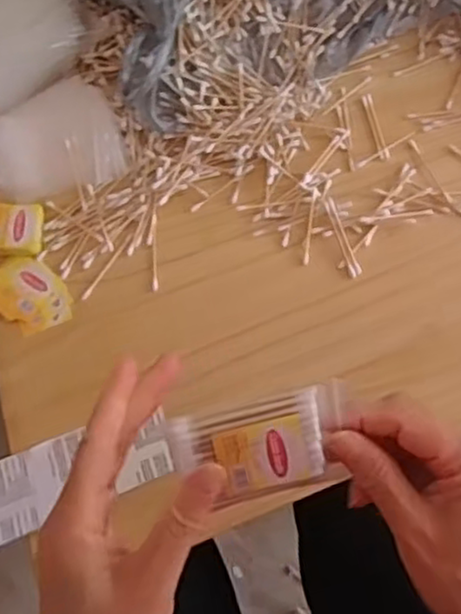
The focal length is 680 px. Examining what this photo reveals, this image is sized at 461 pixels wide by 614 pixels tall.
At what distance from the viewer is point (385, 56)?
640mm

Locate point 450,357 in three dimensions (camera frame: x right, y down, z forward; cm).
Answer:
(18.7, 4.1, 58.6)

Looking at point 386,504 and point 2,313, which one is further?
point 2,313

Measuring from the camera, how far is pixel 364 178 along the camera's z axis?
0.611m

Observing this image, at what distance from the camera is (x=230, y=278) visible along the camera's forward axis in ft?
1.991

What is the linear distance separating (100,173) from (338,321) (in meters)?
0.250

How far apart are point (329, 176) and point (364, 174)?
0.110 feet

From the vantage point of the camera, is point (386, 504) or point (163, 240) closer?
point (386, 504)

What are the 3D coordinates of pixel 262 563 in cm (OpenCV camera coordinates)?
(4.7, 34.6, 102.8)

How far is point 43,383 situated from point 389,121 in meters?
0.387

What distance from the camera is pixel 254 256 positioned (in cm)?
60.4

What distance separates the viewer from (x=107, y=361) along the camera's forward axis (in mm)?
603

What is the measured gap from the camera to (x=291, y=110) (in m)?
0.621

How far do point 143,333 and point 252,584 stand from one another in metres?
0.554

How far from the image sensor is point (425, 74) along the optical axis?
2.083 ft

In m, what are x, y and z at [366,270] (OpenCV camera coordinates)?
(0.119, -0.033, 0.593)

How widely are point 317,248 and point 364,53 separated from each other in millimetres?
212

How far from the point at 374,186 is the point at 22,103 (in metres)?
0.337

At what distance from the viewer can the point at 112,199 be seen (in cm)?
61.2

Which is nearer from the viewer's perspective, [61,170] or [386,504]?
[386,504]

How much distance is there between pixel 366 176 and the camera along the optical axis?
2.006 feet
